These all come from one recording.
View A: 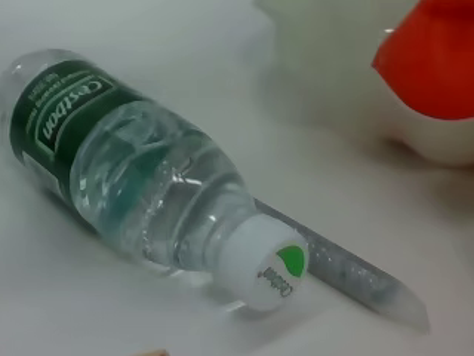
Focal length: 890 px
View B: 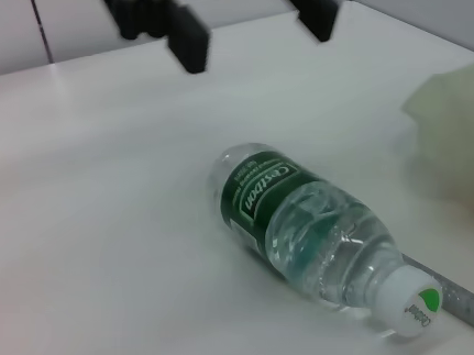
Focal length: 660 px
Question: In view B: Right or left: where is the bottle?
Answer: Right.

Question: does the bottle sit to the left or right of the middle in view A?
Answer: Left.

